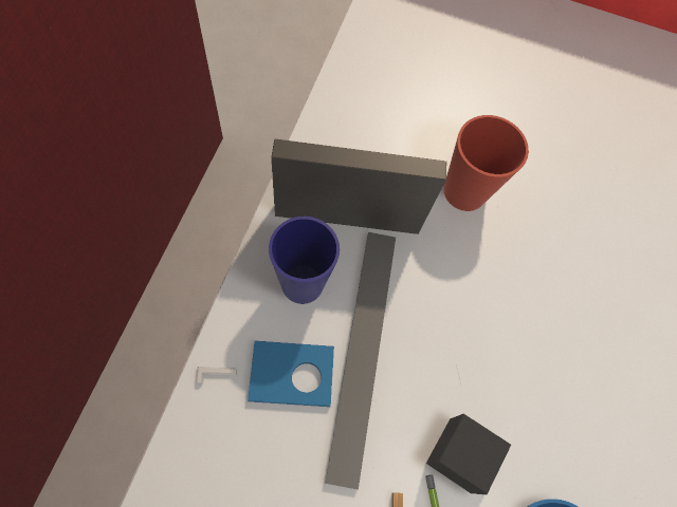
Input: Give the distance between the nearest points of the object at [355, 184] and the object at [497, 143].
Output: 0.032 metres
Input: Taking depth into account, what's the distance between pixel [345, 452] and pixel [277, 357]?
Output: 0.113 metres
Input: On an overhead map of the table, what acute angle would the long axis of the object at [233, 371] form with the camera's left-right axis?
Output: 0°
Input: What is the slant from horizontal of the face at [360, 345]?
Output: 0°
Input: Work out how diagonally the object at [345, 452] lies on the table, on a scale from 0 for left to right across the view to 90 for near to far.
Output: 80°
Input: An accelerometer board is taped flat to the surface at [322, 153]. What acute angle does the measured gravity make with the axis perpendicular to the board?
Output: 0°
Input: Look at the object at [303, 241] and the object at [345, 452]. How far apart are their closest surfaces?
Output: 0.037 metres
